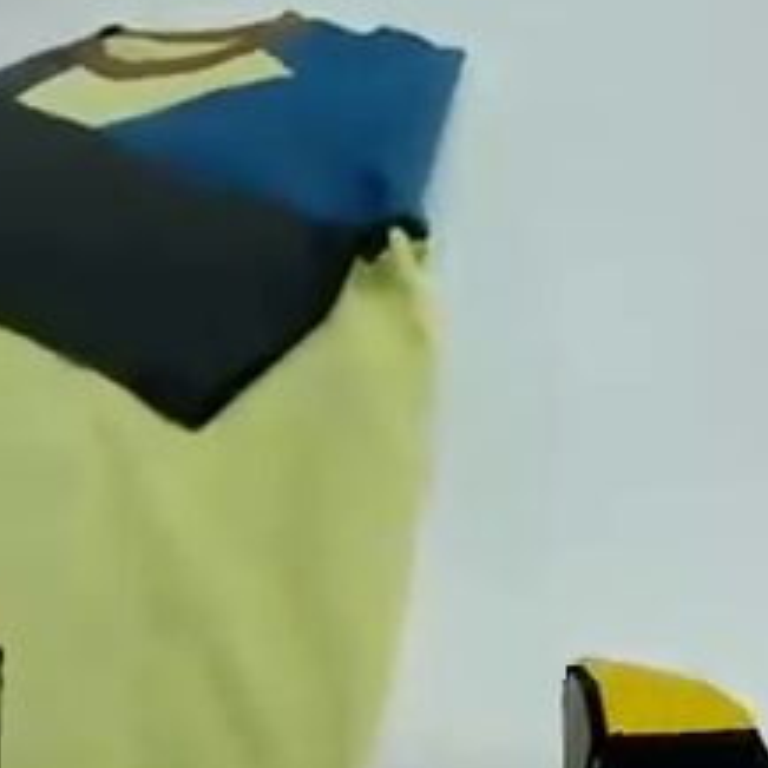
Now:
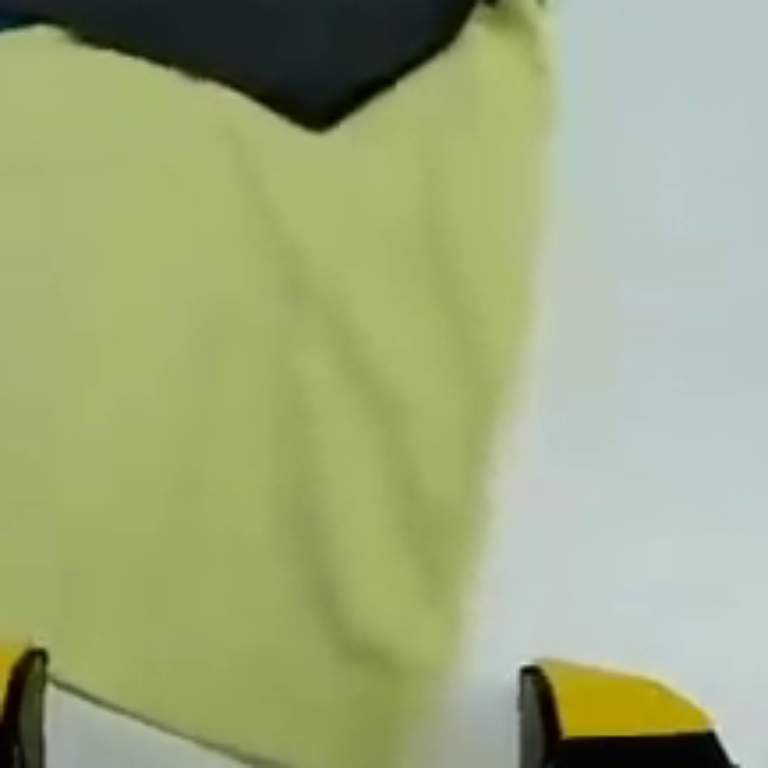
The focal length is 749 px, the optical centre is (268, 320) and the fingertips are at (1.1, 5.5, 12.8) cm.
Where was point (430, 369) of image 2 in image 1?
[300, 692]
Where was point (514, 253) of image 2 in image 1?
[381, 560]
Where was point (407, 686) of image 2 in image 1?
out of view
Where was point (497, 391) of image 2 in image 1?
[367, 701]
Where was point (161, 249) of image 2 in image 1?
[40, 561]
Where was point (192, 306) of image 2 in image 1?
[69, 624]
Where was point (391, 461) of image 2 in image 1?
out of view
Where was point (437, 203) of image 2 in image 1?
[308, 507]
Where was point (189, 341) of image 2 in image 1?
[67, 660]
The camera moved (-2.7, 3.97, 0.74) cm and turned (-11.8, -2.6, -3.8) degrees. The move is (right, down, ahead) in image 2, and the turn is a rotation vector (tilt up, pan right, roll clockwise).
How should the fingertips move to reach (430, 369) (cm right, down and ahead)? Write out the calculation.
Same point in image 1: (300, 692)
Lens distortion: too large to triangulate
Depth ≈ 16.1 cm
Right of the camera = (x - centre x) × depth / focal length = (430 - 268) × 16.1 / 749 = 3.5 cm
Down from the camera = (y - centre y) × depth / focal length = (369 - 320) × 16.1 / 749 = 1.1 cm
Offset = (right, down, depth) - fingertips = (3.5, 1.1, 16.1) - (1.1, 5.5, 12.8) = (2.4, -4.4, 3.3) cm
If I closed now, would that point be between the fingertips? no
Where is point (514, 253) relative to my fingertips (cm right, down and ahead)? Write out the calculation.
Same point in image 1: (381, 560)
Lens distortion: too large to triangulate
Depth ≈ 17.4 cm
Right of the camera ≈ 6.0 cm
Down from the camera ≈ -1.6 cm
Offset = (right, down, depth) - fingertips = (6.0, -1.6, 17.4) - (1.1, 5.5, 12.8) = (4.9, -7.1, 4.6) cm
If I closed now, would that point be between the fingertips? no
